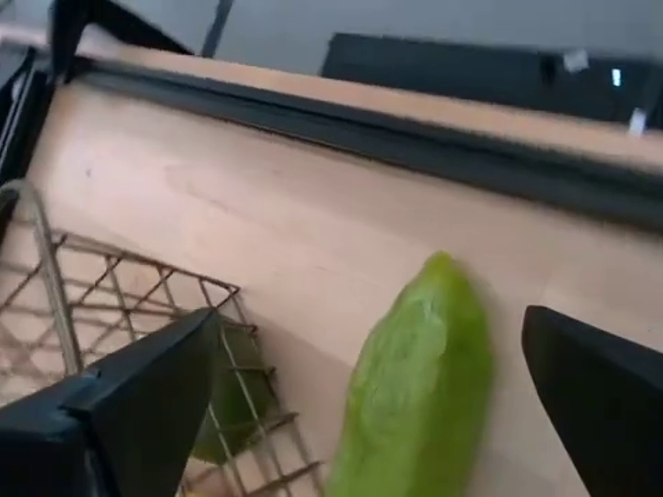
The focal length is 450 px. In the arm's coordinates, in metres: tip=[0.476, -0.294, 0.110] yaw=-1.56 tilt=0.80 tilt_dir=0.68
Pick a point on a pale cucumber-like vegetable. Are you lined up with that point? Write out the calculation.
Pale cucumber-like vegetable: at (420, 380)
Where the gripper would land if lowered vertically: (463, 335)
Error right in the picture ≈ -0.016 m
Error up in the picture ≈ -0.016 m
Picture right, in the arm's axes = (cos(yaw), sin(yaw)) = (cos(-1.56), sin(-1.56)) = (0.011, -1.000)
Picture up, in the arm's axes = (-sin(yaw), cos(yaw)) = (1.000, 0.011)
Move = error right × picture right + error up × picture up = -0.016 × (0.011, -1.000) + (-0.016) × (1.000, 0.011) = (-0.016, 0.016) m
Goal = tip + move = (0.476, -0.294) + (-0.016, 0.016) = (0.460, -0.278) m
Length of the move = √((-0.016)² + 0.016²) = 0.023 m
Lined up (within 0.02 m)? 0.023 ≥ 0.02, so no
